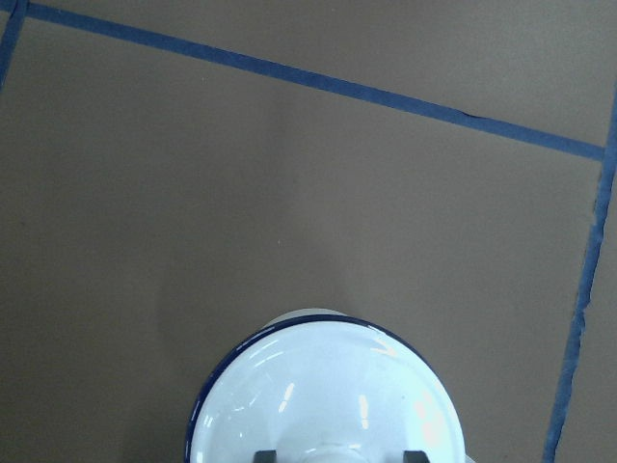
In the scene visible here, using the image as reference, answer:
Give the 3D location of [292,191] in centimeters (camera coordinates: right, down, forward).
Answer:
(-1.0, -2.7, 28.3)

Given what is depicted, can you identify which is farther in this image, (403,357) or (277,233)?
(277,233)

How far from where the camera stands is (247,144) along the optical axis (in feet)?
0.93

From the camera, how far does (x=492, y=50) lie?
293 mm

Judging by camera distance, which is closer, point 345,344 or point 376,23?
point 345,344

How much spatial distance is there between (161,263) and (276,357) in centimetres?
12.7

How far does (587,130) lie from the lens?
29.1 cm

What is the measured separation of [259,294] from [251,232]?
0.04 metres

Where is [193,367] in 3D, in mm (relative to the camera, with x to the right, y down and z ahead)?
(-71, 82, 274)

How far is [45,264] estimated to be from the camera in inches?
10.80

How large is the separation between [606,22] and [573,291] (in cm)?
18.1

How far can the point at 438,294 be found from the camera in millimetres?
282

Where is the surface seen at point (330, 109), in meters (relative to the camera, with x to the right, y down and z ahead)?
(0.014, -0.080, 0.287)

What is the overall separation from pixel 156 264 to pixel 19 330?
0.09 meters

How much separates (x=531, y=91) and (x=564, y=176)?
2.33 inches

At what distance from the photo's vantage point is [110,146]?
0.922 feet

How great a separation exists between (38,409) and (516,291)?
0.992ft

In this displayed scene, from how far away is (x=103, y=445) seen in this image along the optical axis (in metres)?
0.27

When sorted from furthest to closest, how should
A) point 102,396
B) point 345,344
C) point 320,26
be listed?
point 320,26 > point 102,396 > point 345,344

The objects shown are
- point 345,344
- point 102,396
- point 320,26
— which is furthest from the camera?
point 320,26

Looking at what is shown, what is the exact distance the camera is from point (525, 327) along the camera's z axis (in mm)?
282

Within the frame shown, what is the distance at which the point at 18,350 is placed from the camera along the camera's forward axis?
0.887 feet

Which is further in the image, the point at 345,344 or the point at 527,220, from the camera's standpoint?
the point at 527,220
